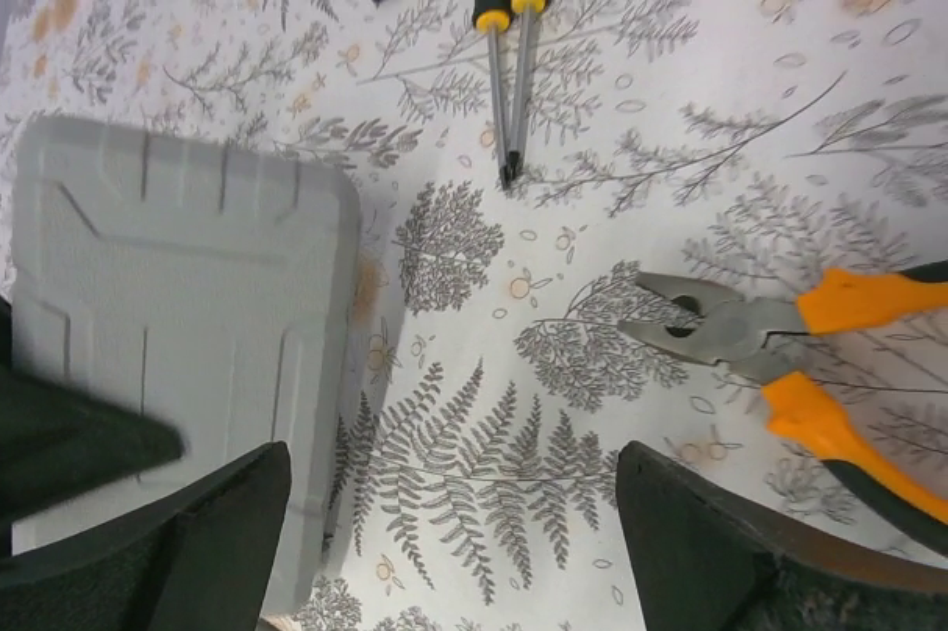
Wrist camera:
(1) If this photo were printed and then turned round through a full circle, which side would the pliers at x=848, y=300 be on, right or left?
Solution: Right
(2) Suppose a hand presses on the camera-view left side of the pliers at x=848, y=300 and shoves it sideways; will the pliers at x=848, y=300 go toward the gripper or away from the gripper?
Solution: Away from the gripper
